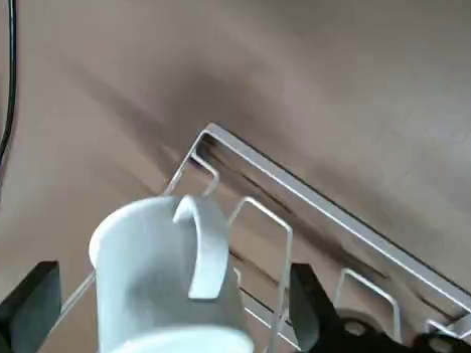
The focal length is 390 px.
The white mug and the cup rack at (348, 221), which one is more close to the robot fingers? The white mug
